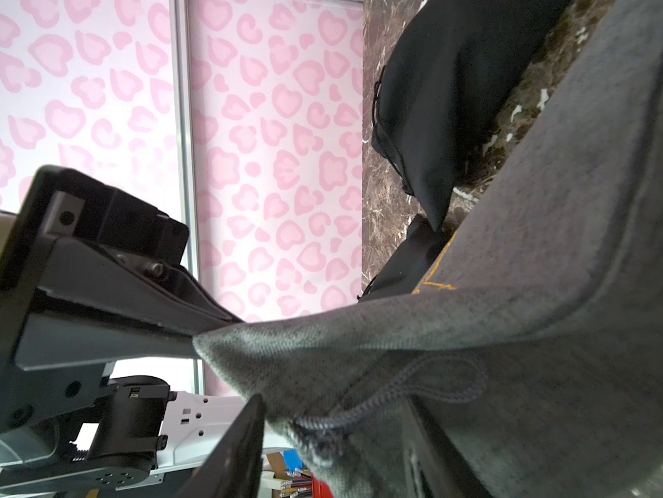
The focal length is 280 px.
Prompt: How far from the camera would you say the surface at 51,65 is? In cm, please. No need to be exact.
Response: 56

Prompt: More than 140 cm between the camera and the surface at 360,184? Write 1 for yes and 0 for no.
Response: 0

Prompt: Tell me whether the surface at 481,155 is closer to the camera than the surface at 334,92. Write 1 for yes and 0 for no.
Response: 1

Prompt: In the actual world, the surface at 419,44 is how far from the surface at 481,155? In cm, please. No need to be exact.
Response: 11

